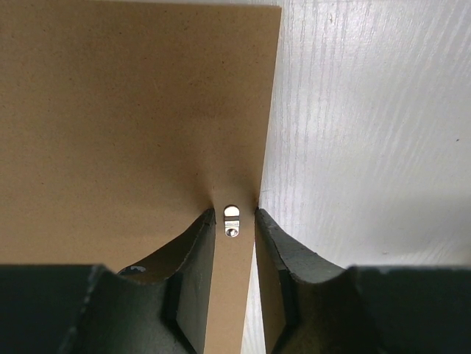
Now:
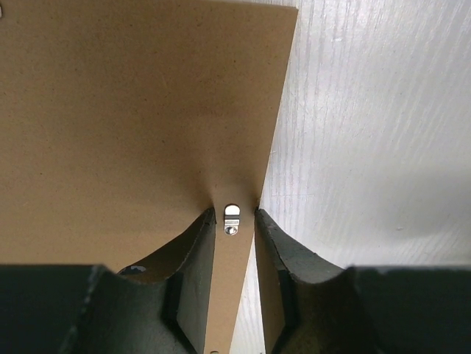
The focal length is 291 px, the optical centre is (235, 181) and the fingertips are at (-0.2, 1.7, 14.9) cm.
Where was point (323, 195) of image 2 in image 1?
[318, 208]
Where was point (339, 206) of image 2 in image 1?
[333, 219]
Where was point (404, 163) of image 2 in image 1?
[395, 178]
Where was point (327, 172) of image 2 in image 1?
[321, 181]
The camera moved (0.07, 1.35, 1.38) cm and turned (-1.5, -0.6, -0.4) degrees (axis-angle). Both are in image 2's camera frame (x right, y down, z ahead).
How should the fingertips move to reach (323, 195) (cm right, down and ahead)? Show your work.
Match in image 1: (318, 208)
Lens distortion: small
With the camera's turn undone = (318, 208) rotated by (1.5, 0.6, 0.4) degrees = (321, 201)
Parallax in y = 201 - 195 = 6 px, too small to triangulate
Depth ≈ 14.8 cm
Right of the camera = (x - centre x) · depth / focal length = (323 - 235) · 14.8 / 291 = 4.5 cm
Down from the camera = (y - centre y) · depth / focal length = (195 - 181) · 14.8 / 291 = 0.7 cm
Offset = (right, down, depth) - fingertips = (4.5, 0.7, 14.8) - (-0.2, 1.7, 14.9) = (4.7, -1.0, -0.1) cm
Would closing now pinch that exact spot? maybe
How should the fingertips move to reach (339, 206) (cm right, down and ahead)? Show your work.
Match in image 1: (333, 219)
Lens distortion: small
With the camera's turn undone = (333, 219) rotated by (1.5, 0.6, 0.4) degrees = (336, 212)
Parallax in y = 212 - 206 = 6 px, too small to triangulate
Depth ≈ 15.4 cm
Right of the camera = (x - centre x) · depth / focal length = (339 - 235) · 15.4 / 291 = 5.5 cm
Down from the camera = (y - centre y) · depth / focal length = (206 - 181) · 15.4 / 291 = 1.3 cm
Offset = (right, down, depth) - fingertips = (5.5, 1.3, 15.4) - (-0.2, 1.7, 14.9) = (5.7, -0.4, 0.5) cm
Would closing now pinch that exact spot? no
